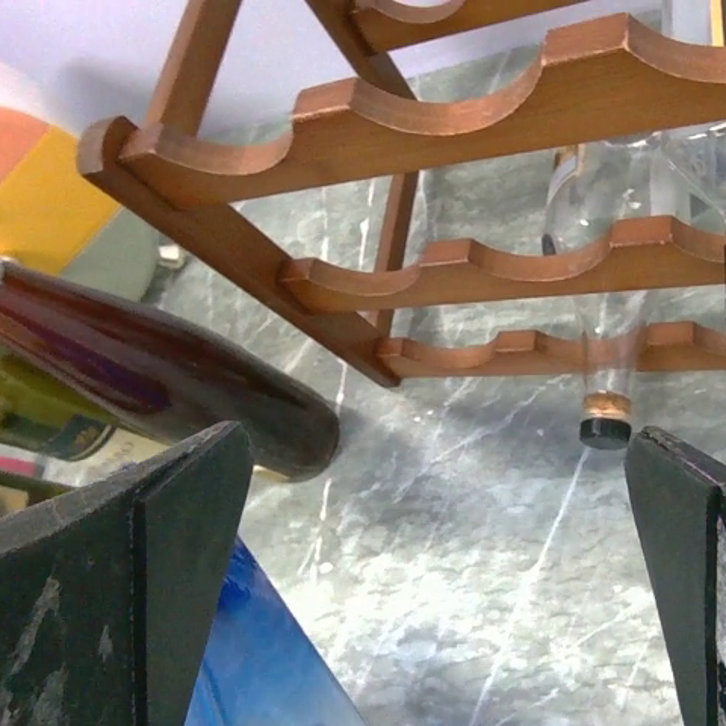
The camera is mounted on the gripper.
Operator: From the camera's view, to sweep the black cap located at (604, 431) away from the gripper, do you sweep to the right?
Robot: yes
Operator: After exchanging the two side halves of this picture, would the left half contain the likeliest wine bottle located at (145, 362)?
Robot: no
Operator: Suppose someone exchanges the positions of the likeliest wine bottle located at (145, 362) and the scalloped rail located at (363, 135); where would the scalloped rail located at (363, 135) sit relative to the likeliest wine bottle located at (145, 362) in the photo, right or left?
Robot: left
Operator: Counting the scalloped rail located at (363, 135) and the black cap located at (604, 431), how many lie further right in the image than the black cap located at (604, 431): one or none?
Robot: none
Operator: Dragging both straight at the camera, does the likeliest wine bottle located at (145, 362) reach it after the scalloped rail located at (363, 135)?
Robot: yes
